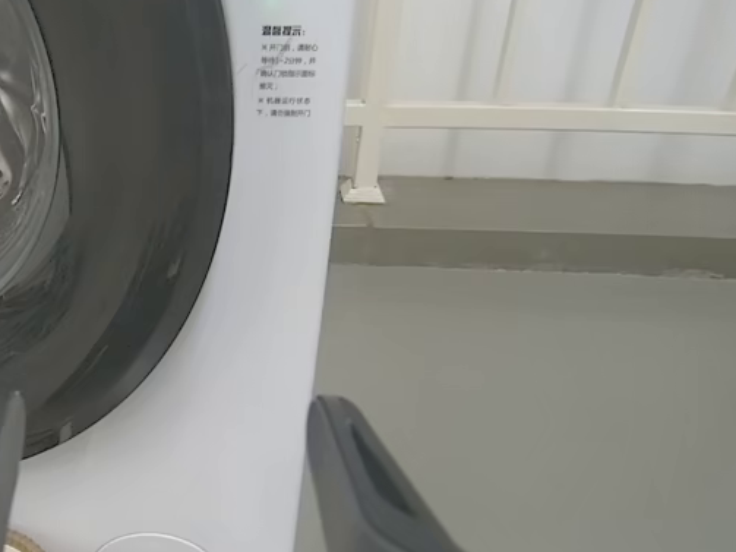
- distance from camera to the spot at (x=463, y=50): 131.3 centimetres
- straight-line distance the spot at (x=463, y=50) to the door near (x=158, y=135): 104.3 centimetres
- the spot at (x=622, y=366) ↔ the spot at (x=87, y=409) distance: 81.1 centimetres
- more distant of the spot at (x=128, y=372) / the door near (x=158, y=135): the spot at (x=128, y=372)
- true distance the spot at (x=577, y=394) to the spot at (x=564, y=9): 64.4 centimetres
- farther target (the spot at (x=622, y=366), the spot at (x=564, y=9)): the spot at (x=564, y=9)
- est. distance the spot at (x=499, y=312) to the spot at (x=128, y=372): 81.5 centimetres
